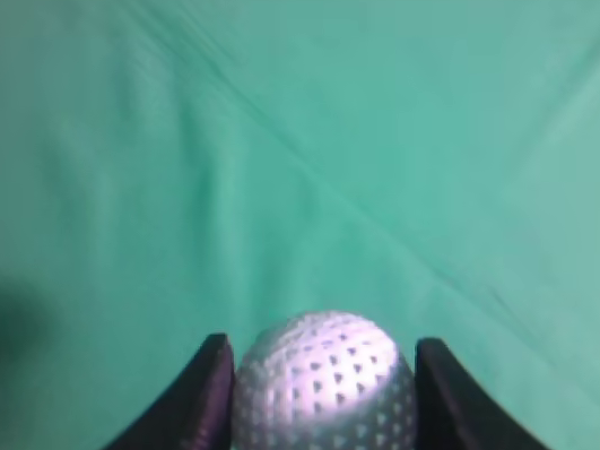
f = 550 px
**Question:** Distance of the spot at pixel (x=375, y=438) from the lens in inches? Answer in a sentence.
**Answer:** That's 3.9 inches.

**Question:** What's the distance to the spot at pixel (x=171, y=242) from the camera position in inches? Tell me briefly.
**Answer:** 12.1 inches or so.

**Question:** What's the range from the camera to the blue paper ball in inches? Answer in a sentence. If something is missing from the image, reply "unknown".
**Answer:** unknown

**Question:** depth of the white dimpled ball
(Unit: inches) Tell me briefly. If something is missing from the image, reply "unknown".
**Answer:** Approximately 3.9 inches.

